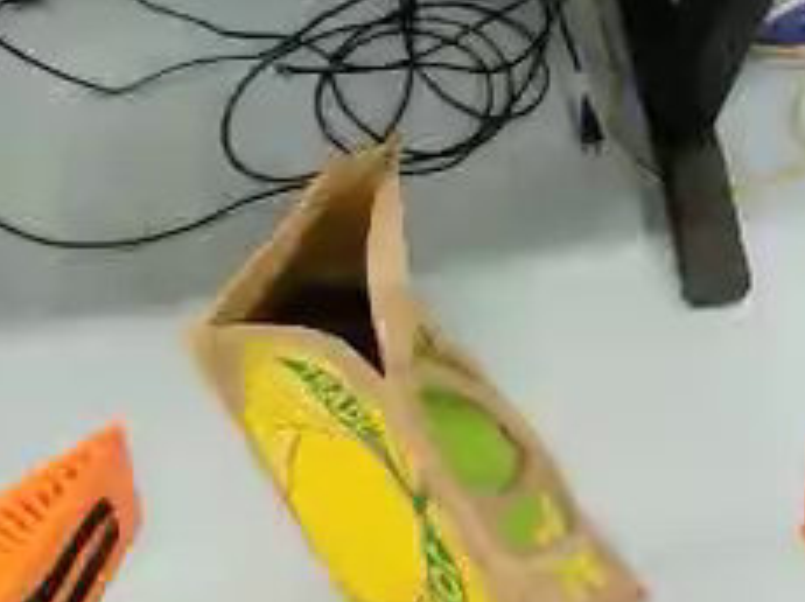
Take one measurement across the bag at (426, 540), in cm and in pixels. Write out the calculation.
Physical span ≈ 21.6 cm
Edges: (339, 590), (556, 467)
Span in the image = √((556 − 339)² + (590 − 467)²) = 249 px
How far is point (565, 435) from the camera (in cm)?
85.0
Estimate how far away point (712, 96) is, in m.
0.848
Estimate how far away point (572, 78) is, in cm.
101.3
